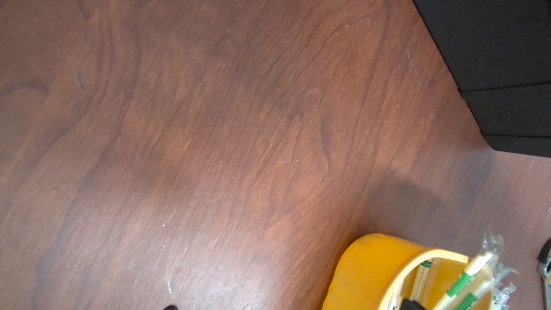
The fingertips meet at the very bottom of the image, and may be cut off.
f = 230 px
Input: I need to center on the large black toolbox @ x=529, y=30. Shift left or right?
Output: Right.
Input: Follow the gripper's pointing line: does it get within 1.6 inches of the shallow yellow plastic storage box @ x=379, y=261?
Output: No.
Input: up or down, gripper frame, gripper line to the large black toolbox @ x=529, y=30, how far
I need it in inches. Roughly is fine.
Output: Up: 4 inches.
